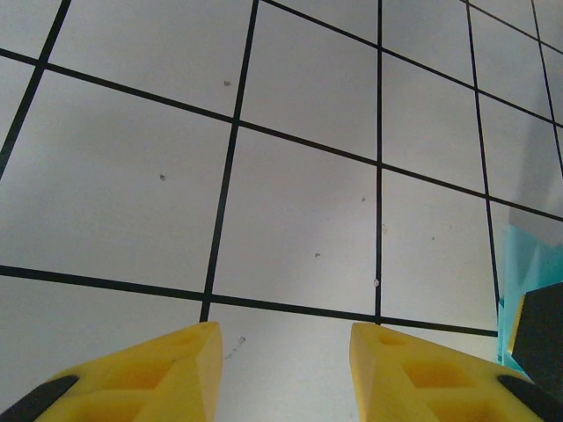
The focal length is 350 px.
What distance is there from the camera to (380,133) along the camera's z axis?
0.241 m

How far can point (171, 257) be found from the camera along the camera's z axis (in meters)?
0.168

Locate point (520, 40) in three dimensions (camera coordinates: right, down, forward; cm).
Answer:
(24.2, -17.3, 34.7)

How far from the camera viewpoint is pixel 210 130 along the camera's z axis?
0.194 m

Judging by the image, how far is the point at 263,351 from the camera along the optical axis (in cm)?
17.2

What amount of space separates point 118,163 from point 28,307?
2.89 inches

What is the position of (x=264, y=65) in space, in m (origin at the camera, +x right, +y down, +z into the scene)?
(-0.010, -0.094, 0.220)

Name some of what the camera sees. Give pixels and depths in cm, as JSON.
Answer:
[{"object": "white gridded table", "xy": [290, 202], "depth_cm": 20.0}]

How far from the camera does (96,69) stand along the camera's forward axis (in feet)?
0.588

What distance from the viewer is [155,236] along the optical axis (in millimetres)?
168

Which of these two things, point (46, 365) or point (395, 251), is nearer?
point (46, 365)

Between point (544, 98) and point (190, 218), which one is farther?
point (544, 98)

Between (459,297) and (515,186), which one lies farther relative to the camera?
(515,186)

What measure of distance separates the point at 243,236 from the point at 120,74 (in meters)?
0.109

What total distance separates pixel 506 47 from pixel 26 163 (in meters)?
0.403

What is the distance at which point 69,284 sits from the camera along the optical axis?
149 millimetres

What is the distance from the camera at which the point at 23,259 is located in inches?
5.73

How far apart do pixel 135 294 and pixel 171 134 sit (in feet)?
0.275
